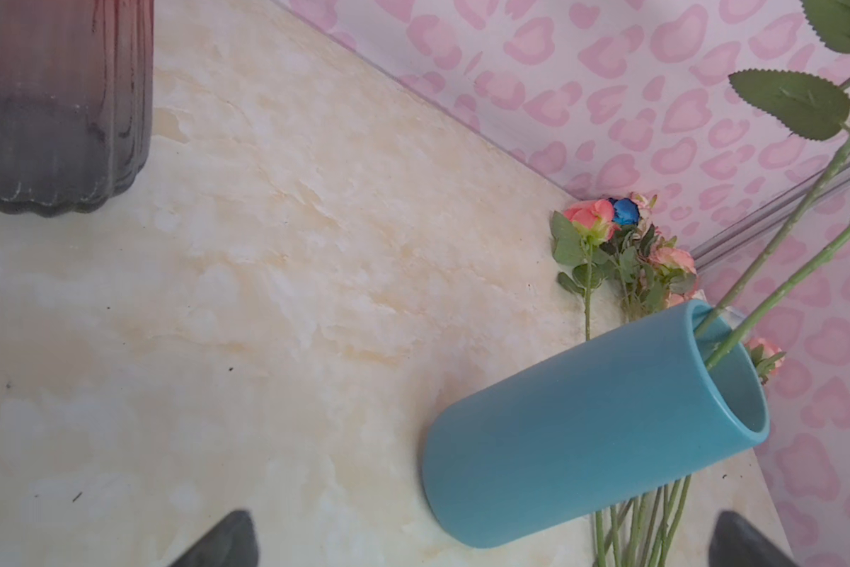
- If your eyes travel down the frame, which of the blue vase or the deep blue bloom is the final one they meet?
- The blue vase
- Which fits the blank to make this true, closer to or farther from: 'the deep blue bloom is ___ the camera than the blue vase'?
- Farther from
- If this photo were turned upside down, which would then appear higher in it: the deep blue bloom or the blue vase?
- The blue vase
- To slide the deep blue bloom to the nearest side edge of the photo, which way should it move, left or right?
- Right
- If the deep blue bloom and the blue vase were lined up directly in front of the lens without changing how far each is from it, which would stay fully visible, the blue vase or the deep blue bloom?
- The blue vase
